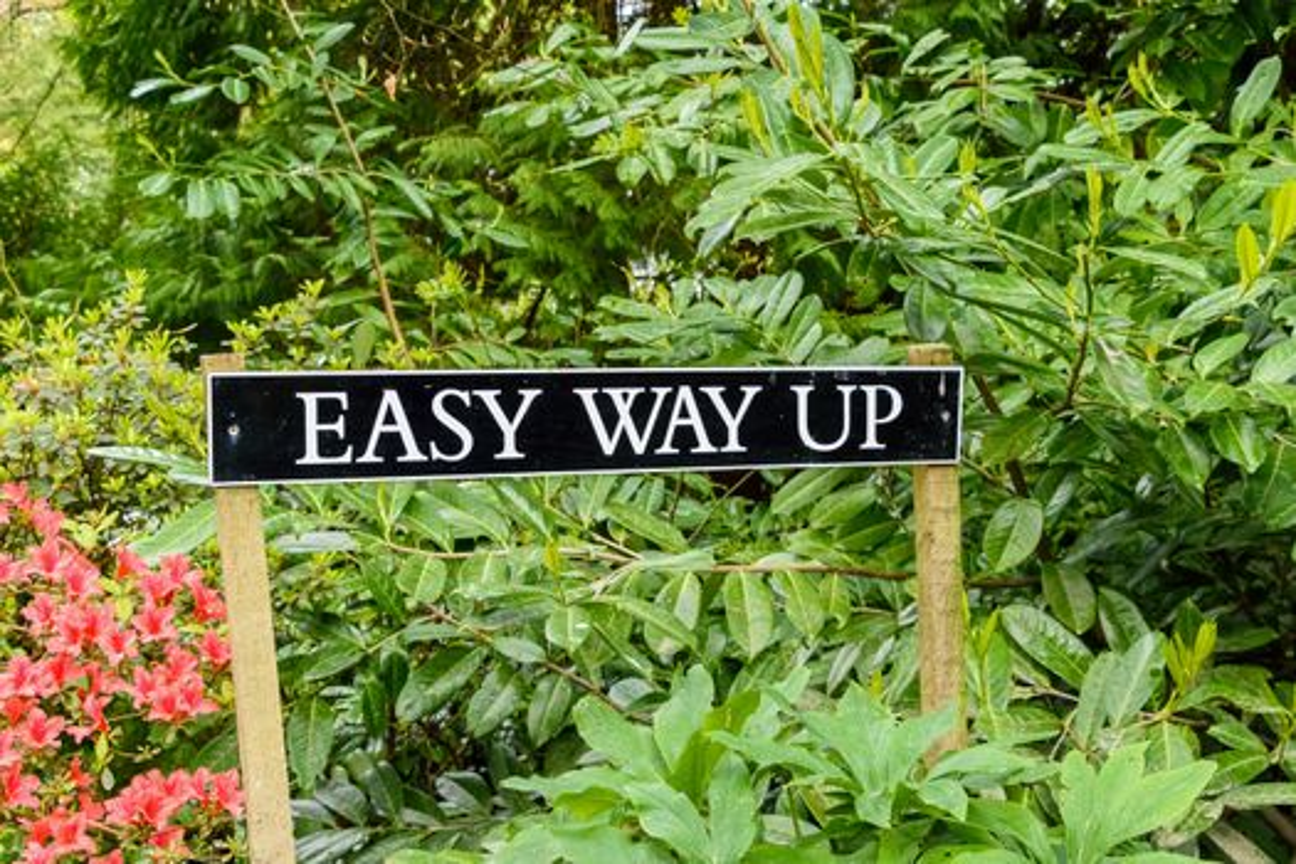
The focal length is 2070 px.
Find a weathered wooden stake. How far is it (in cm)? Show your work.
Position in the image: (939, 578)
Edges: (929, 346), (944, 751)
Size in pixels = √((944 − 929)² + (751 − 346)²) = 405 px
Real size ≈ 44.4 cm
Distance from the camera = focal length × real size / size in pixels = 2070 × 44.4 / 405 = 226.9 cm
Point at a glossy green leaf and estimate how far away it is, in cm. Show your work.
Position in the image: (682, 714)
Edges: (665, 761), (702, 667)
Size in pixels = √((702 − 665)² + (761 − 667)²) = 101 px
Real size ≈ 9.8 cm
Distance from the camera = focal length × real size / size in pixels = 2070 × 9.8 / 101 = 200.9 cm
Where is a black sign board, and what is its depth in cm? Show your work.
Position in the image: (571, 418)
Edges: (208, 425), (956, 418)
Size in pixels = √((956 − 208)² + (425 − 418)²) = 748 px
Real size ≈ 78.1 cm
Distance from the camera = focal length × real size / size in pixels = 2070 × 78.1 / 748 = 216.1 cm
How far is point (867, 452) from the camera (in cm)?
226.8
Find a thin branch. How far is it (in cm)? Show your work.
Position in the image: (736, 566)
Edges: (386, 541), (1033, 581)
Size in pixels = √((1033 − 386)² + (581 − 541)²) = 648 px
Real size ≈ 76.8 cm
Distance from the camera = focal length × real size / size in pixels = 2070 × 76.8 / 648 = 245.3 cm
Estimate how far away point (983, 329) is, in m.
2.448
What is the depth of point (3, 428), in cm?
296.1
